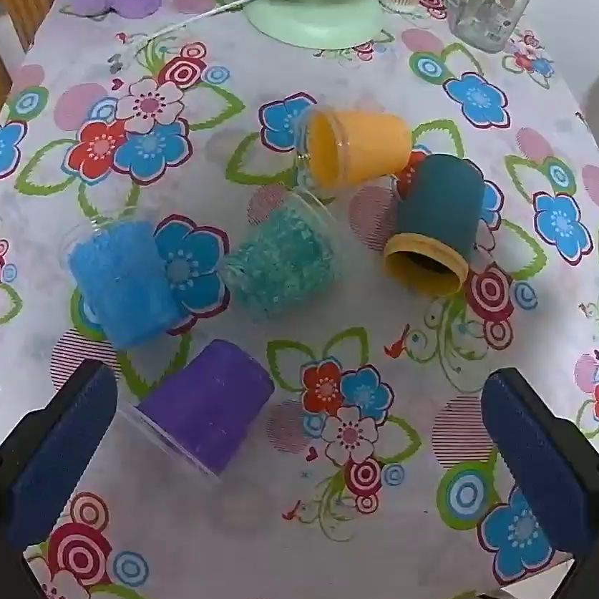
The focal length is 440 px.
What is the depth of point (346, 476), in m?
0.278
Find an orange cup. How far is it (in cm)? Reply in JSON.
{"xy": [349, 147], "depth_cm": 32.7}
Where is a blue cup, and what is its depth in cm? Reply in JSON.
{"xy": [114, 263], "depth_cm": 26.5}
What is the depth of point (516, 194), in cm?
40.8
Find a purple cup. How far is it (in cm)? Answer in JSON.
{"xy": [202, 408], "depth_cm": 23.3}
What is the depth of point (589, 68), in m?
0.706
